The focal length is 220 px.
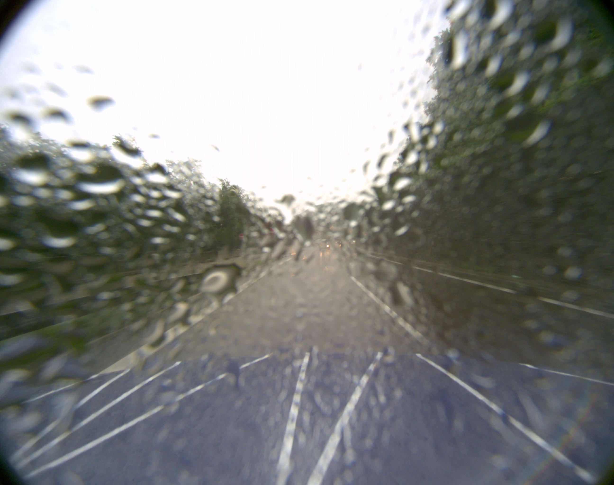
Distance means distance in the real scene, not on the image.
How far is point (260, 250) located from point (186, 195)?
1407cm

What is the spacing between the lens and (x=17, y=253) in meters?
13.2

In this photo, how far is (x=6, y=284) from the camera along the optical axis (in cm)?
802

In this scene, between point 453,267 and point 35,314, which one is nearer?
point 35,314

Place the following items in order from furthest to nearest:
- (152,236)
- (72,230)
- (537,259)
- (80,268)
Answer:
(152,236) > (72,230) > (80,268) > (537,259)

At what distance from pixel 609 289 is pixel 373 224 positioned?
28.8 metres

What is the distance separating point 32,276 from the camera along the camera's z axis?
8767 mm

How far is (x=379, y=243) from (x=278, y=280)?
65.0 ft

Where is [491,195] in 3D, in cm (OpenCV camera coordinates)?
(820, -223, 965)

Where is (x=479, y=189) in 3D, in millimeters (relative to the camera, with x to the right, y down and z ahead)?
(8377, -2716, 10553)

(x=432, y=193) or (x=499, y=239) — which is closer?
(x=499, y=239)

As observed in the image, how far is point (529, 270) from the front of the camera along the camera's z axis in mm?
7071

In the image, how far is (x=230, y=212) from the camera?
1630 inches

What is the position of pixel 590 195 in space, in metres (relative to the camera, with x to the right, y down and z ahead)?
(7.84, -1.38, 6.00)

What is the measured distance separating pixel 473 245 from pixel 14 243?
78.6 ft

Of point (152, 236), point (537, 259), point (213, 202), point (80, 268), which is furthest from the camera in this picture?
point (213, 202)

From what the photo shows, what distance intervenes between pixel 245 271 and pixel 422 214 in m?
13.2

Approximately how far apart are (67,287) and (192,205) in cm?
3210

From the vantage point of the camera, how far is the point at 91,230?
50.8 ft

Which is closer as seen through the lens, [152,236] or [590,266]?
[590,266]

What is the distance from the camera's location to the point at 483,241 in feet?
31.0

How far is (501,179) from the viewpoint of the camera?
30.3ft

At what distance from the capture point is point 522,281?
23.6 ft
